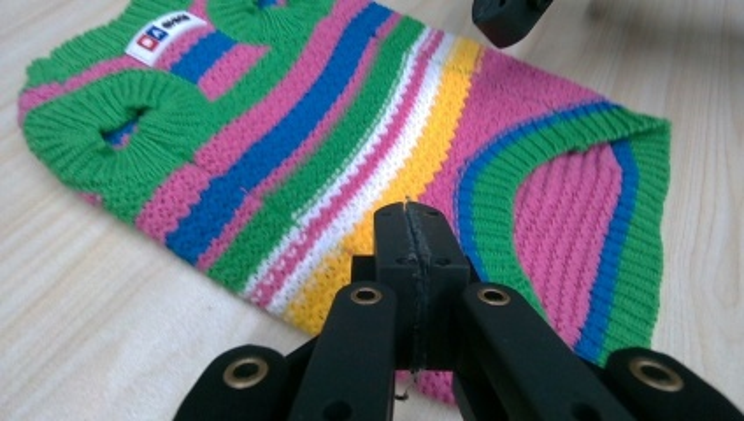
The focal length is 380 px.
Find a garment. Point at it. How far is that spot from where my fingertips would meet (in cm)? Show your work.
Where the fingertips would meet: at (404, 235), depth ≈ 11.4 cm
Garment: at (279, 116), depth ≈ 16.8 cm
Ahead = object depth - fingertip depth = 16.8 - 11.4 = 5.4 cm
Right of the fingertips ≈ -5.0 cm
Down from the fingertips ≈ -4.9 cm
Total distance = √(ahead² + right² + down²) = √(5.4² + (-5.0)² + (-4.9)²) = 8.8 cm
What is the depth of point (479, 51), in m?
0.203
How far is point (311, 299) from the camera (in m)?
0.132
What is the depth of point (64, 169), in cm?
14.3
